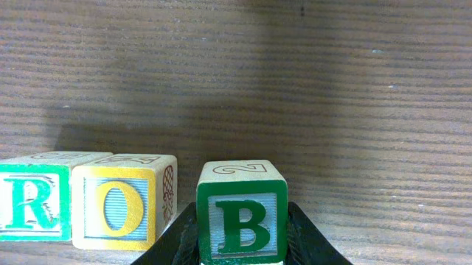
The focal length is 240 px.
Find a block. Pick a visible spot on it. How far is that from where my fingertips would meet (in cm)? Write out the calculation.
Where the fingertips would meet: pixel (235, 217), depth ≈ 9.5 cm
Block: pixel (241, 188), depth ≈ 7.7 cm
Forward = object depth - fingertip depth = 7.7 - 9.5 = -1.8 cm
Right of the fingertips ≈ 0.2 cm
Down from the fingertips ≈ -1.6 cm
Total distance = √(forward² + right² + down²) = √((-1.8)² + 0.2² + (-1.6)²) = 2.4 cm
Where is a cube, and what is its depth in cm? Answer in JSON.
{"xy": [35, 175], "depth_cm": 8.1}
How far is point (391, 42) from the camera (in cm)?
10.8
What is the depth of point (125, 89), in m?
0.109
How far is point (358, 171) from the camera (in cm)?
11.2
